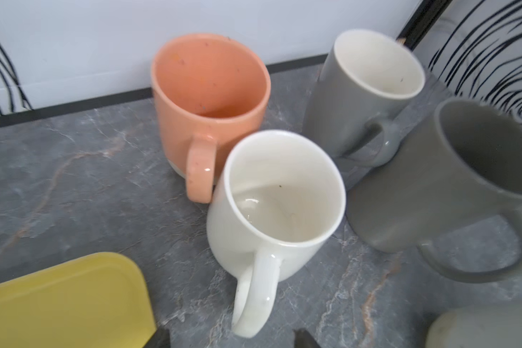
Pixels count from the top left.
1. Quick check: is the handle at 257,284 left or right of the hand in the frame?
right
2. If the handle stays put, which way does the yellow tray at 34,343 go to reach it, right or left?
right
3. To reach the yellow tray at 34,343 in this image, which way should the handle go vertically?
down
